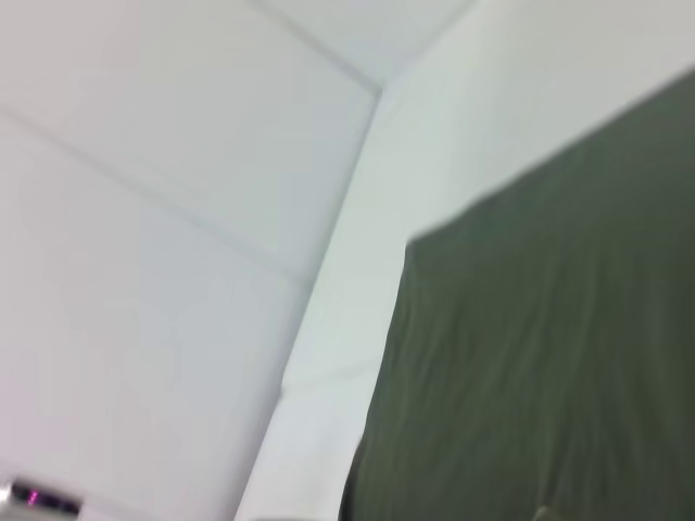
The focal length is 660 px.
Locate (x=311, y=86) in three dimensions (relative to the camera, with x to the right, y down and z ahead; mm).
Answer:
(-73, -299, 1119)

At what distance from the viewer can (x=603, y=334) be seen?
1.517ft

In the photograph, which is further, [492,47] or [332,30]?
[332,30]

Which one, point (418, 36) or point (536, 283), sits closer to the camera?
point (536, 283)

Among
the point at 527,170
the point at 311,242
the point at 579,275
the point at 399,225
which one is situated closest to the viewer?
the point at 579,275

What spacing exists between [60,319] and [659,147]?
0.706 metres

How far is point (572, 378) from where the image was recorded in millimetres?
467

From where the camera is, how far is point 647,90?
55.2 cm

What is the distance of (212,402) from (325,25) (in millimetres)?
628

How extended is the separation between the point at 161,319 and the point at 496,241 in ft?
1.625

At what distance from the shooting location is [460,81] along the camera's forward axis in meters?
0.910

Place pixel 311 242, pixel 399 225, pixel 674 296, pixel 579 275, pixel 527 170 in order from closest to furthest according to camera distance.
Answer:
pixel 674 296
pixel 579 275
pixel 527 170
pixel 399 225
pixel 311 242

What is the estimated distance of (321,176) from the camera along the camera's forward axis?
3.616 ft

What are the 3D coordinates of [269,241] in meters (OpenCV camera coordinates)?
(-0.132, -0.033, 1.025)

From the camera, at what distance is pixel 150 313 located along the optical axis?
2.957 ft

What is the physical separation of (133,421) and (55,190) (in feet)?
1.040

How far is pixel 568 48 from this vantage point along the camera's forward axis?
70.1 cm

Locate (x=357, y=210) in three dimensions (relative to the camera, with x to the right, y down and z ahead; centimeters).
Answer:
(0.6, -8.2, 102.4)

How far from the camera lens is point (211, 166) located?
995 millimetres

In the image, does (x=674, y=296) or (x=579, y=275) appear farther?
(x=579, y=275)

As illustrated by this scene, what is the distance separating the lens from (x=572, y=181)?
0.580m

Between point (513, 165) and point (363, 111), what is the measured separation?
1.766 feet

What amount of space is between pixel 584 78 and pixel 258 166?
546 mm
